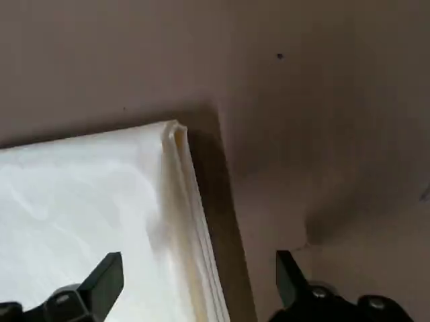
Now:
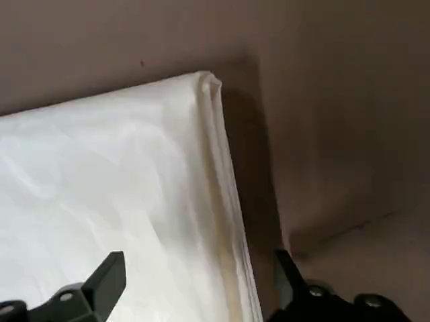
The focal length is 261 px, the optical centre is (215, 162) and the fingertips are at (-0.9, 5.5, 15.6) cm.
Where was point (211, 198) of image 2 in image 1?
[180, 214]
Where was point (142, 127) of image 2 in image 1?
[120, 163]
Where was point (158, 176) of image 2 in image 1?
[134, 203]
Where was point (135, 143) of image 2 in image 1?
[115, 176]
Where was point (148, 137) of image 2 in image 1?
[126, 171]
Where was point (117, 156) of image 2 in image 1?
[101, 186]
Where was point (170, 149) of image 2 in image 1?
[145, 181]
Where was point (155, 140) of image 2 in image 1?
[132, 174]
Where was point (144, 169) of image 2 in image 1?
[125, 196]
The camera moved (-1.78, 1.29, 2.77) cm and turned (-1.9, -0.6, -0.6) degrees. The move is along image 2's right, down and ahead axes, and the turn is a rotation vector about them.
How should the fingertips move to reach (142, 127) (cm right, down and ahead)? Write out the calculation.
In image 1: (120, 163)
Lens distortion: small
Corrected for the turn = (120, 163) rotated by (1.9, 0.6, 0.6) degrees = (123, 153)
Shift in y = 153 − 127 = 26 px
Pixels from centre = 153 − 162 = -9 px
Depth = (focal length × move down − pixels from centre × move ahead) ÷ shift = (261 × 1.29 − (-9) × 2.77) ÷ 26 = (336.69 − (-24.93)) ÷ 26 = 361.62 ÷ 26 = 13.9 cm
Right of the camera = (x − centre x) × depth ÷ focal length = (142 − 215) × 13.9 ÷ 261 = -3.9 cm
Down from the camera = (y − centre y) × depth ÷ focal length = (127 − 162) × 13.9 ÷ 261 = -1.9 cm
From the fingertips = (right, down, depth) − fingertips = (-3.9, -1.9, 13.9) − (-0.9, 5.5, 15.6) = (-3.0, -7.4, -1.7) cm
Would closing now pinch that exact spot? no
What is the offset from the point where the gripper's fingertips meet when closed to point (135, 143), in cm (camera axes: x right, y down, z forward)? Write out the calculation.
In image 1: (115, 176)
Lens distortion: small
Corrected for the turn = (115, 176) rotated by (1.9, 0.6, 0.6) degrees = (118, 166)
Shift in y = 166 − 143 = 23 px
Pixels from centre = 166 − 162 = 4 px
Depth = (focal length × move down − pixels from centre × move ahead) ÷ shift = (261 × 1.29 − 4 × 2.77) ÷ 23 = (336.69 − 11.08) ÷ 23 = 325.61 ÷ 23 = 14.2 cm
Right of the camera = (x − centre x) × depth ÷ focal length = (135 − 215) × 14.2 ÷ 261 = -4.4 cm
Down from the camera = (y − centre y) × depth ÷ focal length = (143 − 162) × 14.2 ÷ 261 = -1.0 cm
From the fingertips = (right, down, depth) − fingertips = (-4.4, -1.0, 14.2) − (-0.9, 5.5, 15.6) = (-3.5, -6.5, -1.4) cm
Would closing now pinch that exact spot? no
